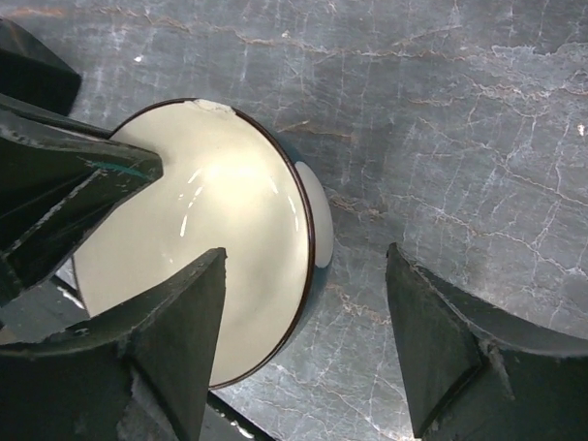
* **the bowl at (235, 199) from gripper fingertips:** 0.06 meters
